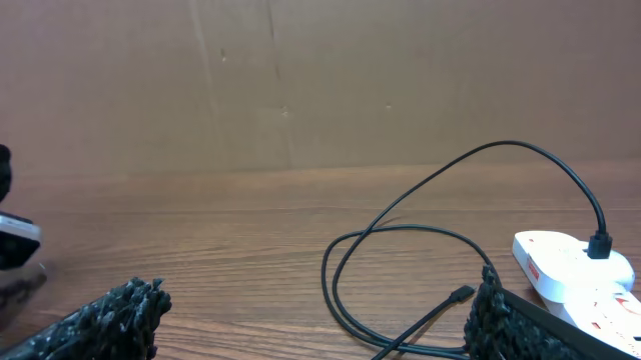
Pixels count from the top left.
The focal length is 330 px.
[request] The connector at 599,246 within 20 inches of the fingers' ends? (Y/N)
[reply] Y
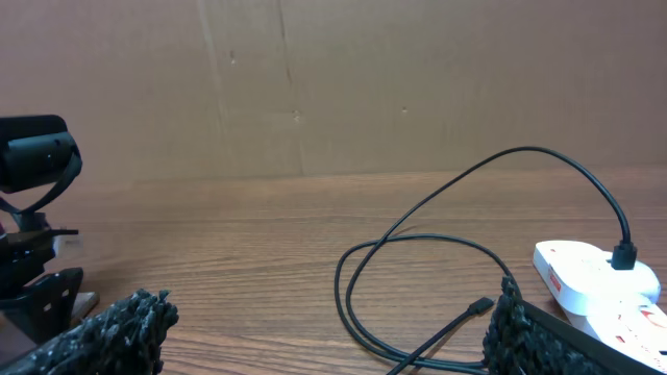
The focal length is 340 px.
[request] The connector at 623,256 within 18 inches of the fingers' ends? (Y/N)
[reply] Y
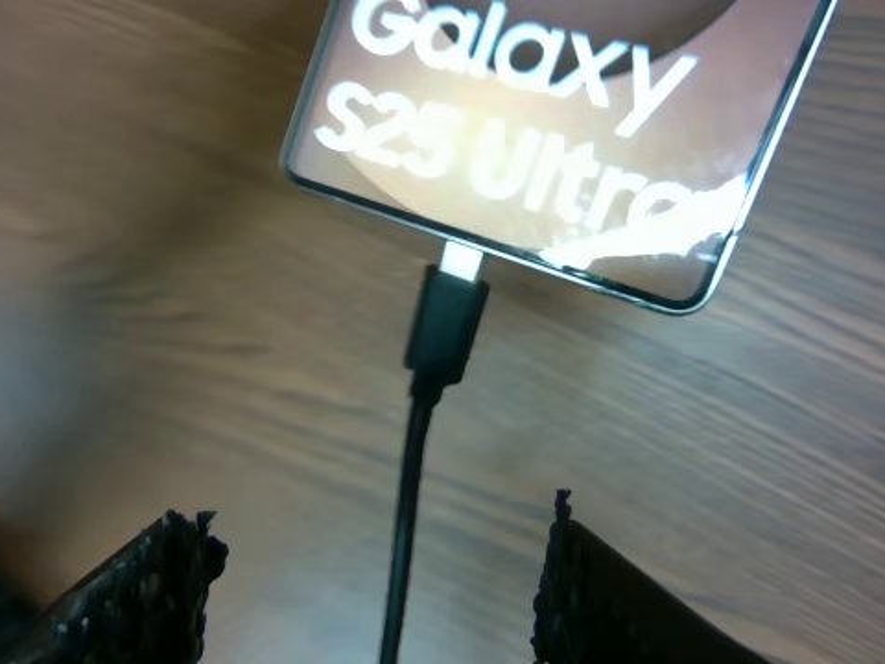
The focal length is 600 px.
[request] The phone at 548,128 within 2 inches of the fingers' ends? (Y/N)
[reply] N
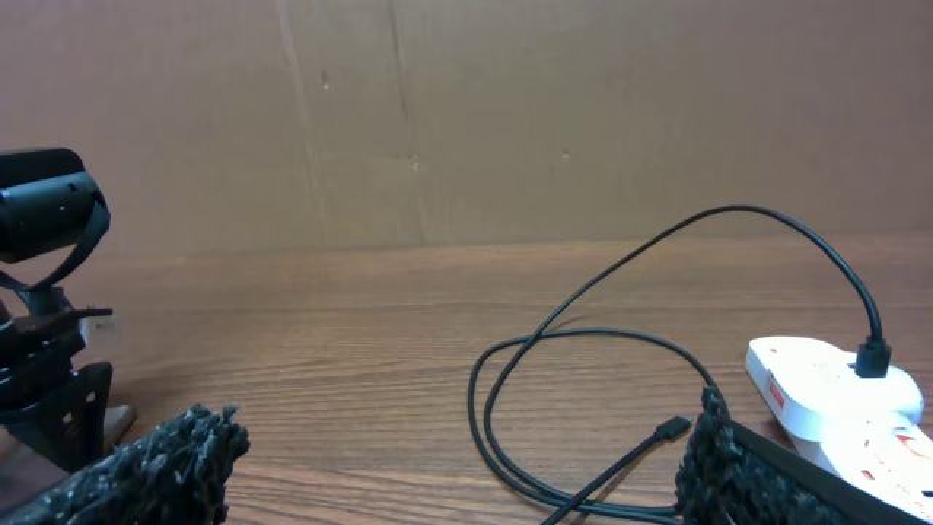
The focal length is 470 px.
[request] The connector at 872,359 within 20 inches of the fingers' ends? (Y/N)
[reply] Y
